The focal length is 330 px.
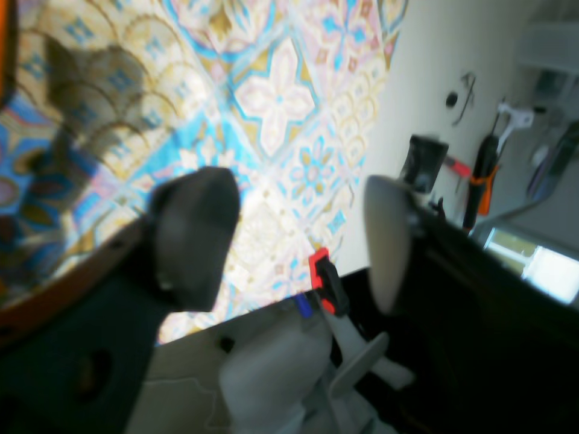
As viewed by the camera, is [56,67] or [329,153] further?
[329,153]

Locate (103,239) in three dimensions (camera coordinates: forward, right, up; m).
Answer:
(0.222, -0.126, -0.015)

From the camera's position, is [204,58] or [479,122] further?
[479,122]

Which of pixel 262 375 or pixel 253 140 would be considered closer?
pixel 253 140

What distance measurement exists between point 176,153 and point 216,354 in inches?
52.49

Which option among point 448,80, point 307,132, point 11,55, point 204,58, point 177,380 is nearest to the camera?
point 11,55

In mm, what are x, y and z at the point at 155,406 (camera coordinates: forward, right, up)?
(1279, -522, -741)

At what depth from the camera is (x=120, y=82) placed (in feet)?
0.636

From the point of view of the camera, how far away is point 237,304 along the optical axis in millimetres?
339

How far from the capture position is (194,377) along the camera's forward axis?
1.360 metres

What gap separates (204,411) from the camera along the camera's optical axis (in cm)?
148.9

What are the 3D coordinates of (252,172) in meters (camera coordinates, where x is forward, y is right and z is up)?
(0.284, -0.032, 0.038)

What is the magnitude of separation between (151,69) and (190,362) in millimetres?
1334

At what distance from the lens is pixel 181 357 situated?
1272 millimetres

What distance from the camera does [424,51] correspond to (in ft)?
1.264

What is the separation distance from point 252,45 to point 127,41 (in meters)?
0.086

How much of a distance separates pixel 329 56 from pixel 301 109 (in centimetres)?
5.1

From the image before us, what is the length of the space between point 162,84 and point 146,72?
1.2cm

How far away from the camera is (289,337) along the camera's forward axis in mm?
953

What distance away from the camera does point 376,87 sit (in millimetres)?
349

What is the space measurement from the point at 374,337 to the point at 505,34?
2.273 feet

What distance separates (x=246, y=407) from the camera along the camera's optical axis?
101.7cm

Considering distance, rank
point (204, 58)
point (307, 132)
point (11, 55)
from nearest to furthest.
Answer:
point (11, 55) → point (204, 58) → point (307, 132)
